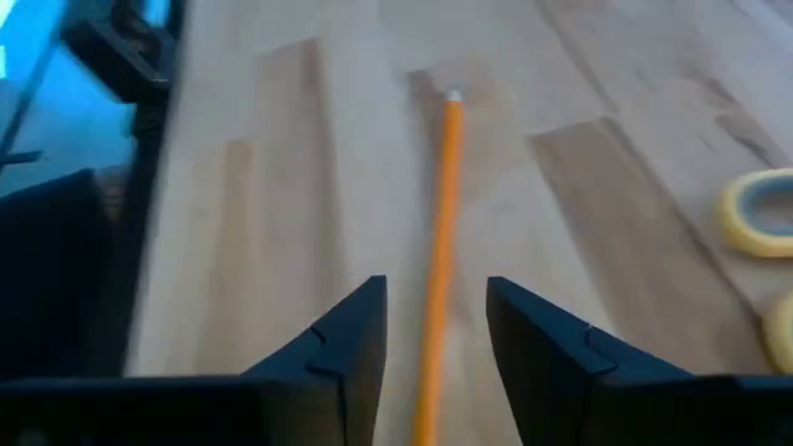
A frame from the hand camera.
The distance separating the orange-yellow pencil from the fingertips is 0.05 m.
